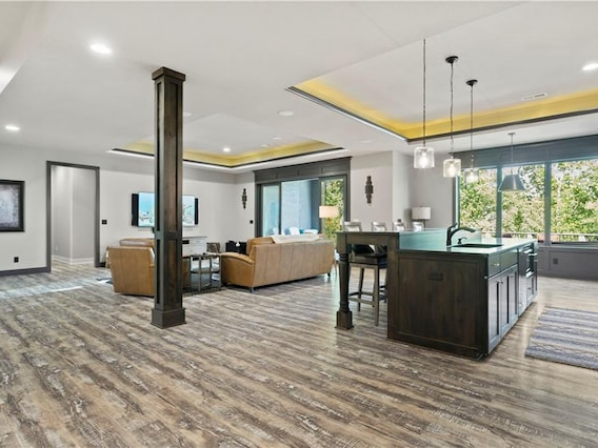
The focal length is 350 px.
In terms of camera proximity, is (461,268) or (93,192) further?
(93,192)

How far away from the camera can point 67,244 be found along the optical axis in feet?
31.7

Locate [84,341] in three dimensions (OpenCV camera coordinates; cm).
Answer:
(-197, 108, 328)

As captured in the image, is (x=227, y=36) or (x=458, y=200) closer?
(x=227, y=36)

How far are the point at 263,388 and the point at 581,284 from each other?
6300 mm

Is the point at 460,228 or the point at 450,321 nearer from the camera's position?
the point at 450,321

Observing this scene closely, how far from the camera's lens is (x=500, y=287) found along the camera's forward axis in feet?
9.99

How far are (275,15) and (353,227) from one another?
3757 millimetres

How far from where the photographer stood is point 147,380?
2.47m

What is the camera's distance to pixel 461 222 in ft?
25.7

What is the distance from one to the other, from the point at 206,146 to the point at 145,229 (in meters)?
2.74

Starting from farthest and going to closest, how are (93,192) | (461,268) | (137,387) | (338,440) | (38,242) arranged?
(93,192) → (38,242) → (461,268) → (137,387) → (338,440)

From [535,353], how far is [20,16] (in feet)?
17.8

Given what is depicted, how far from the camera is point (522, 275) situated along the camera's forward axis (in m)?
3.86

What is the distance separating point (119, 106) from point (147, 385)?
3946 mm

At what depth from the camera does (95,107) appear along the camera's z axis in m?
4.92

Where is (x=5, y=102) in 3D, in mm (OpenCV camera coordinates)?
(-3845, -1598, 4706)

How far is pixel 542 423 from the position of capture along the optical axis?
1864 mm

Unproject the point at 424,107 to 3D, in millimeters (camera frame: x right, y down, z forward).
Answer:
(2069, -1908, 5635)

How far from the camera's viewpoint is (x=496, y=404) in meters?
2.06

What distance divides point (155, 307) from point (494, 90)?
17.5 feet

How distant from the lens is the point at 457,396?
2160mm

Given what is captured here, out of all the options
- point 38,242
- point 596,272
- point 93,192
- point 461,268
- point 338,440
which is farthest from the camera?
point 93,192
